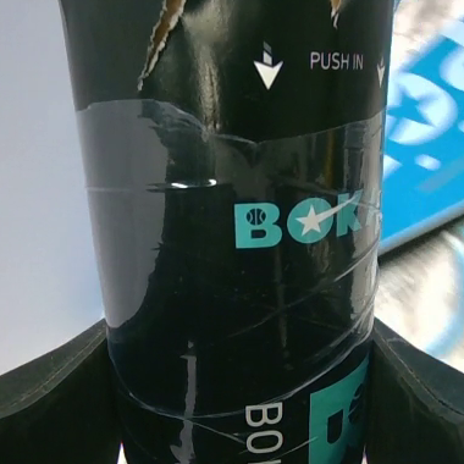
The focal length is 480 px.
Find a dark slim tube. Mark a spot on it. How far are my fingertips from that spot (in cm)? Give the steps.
Where the fingertips would meet: pixel (245, 322), depth ≈ 14.9 cm
Dark slim tube: pixel (231, 82), depth ≈ 7.3 cm
Forward = object depth - fingertip depth = 7.3 - 14.9 = -7.6 cm
Right of the fingertips ≈ 0.1 cm
Down from the fingertips ≈ -4.6 cm
Total distance = sqrt(forward^2 + right^2 + down^2) = sqrt((-7.6)^2 + 0.1^2 + (-4.6)^2) = 8.9 cm
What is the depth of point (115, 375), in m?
0.110
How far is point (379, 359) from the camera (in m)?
0.110
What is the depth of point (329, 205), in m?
0.084
